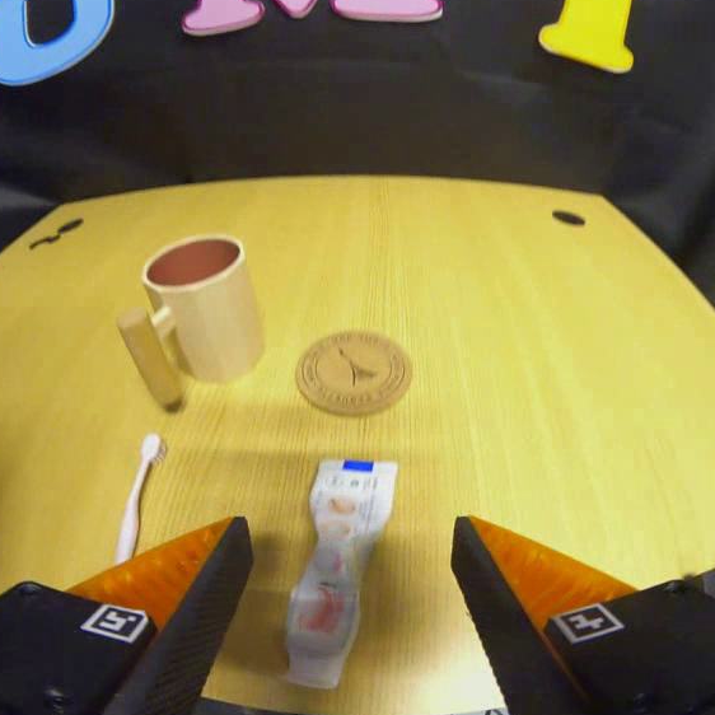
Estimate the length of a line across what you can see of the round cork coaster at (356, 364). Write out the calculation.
Actual span ≈ 9.0 cm
Opposite edges: (297, 373), (410, 373)
Span in the image = 410 − 297 = 113 px
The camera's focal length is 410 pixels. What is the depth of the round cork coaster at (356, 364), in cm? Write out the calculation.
Distance from the camera = focal length × actual span ÷ span in the image = 410 × 9.0 ÷ 113 = 32.7 cm
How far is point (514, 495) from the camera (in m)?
0.232
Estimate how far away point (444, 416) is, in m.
0.283
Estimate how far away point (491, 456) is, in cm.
25.5
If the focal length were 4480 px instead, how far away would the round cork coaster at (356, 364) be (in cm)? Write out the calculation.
Distance from the camera = focal length × actual span ÷ span in the image = 4480 × 9.0 ÷ 113 = 356.8 cm
